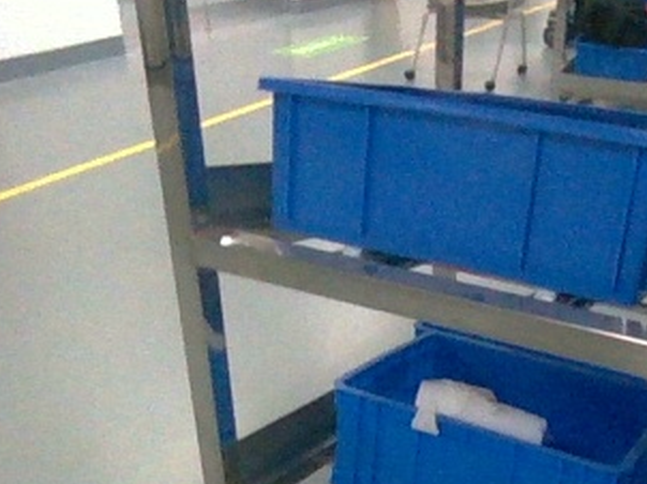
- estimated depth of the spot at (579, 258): 83.1 cm
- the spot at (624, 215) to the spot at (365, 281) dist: 27.3 cm
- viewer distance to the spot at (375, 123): 93.3 cm
